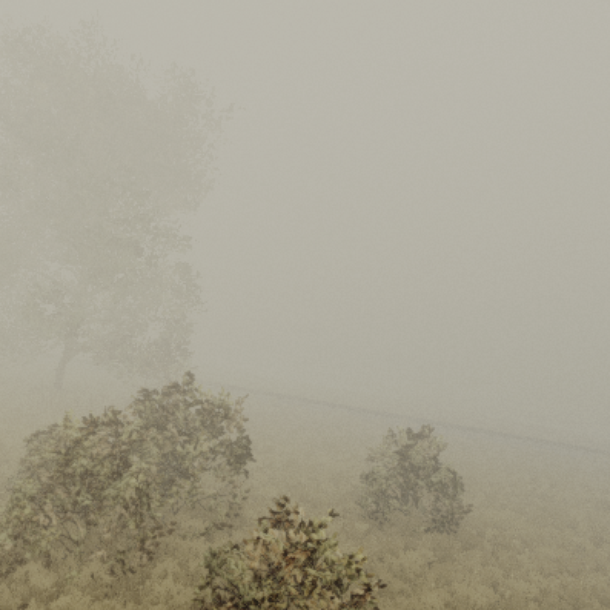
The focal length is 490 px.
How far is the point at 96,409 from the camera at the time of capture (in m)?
23.4

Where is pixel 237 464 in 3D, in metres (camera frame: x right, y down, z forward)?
(-1.64, 3.77, 11.25)

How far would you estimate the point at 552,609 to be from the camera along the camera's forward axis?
10606mm

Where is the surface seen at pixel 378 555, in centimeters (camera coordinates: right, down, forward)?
(171, 605, 1177)

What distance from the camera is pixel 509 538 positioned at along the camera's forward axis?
13.8 metres

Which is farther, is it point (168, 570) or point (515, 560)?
point (515, 560)

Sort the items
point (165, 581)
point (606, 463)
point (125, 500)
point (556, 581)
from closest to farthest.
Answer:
point (165, 581) → point (125, 500) → point (556, 581) → point (606, 463)

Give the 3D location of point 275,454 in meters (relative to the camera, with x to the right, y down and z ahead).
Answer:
(-1.26, 6.01, 19.40)

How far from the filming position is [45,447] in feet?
28.0

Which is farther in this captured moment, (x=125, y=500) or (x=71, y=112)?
(x=71, y=112)

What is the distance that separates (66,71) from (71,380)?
19379 mm

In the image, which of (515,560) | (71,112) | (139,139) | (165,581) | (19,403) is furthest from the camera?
(139,139)

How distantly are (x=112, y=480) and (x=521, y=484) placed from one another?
755 inches

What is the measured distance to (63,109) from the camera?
21697 millimetres

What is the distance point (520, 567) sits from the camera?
522 inches

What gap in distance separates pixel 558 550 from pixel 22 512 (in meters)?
13.5

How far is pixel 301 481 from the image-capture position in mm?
17090

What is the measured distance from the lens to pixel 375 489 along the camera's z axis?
553 inches

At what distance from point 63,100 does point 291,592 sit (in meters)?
25.1

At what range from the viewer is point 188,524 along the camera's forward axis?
34.9 ft

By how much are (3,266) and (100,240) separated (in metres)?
6.61
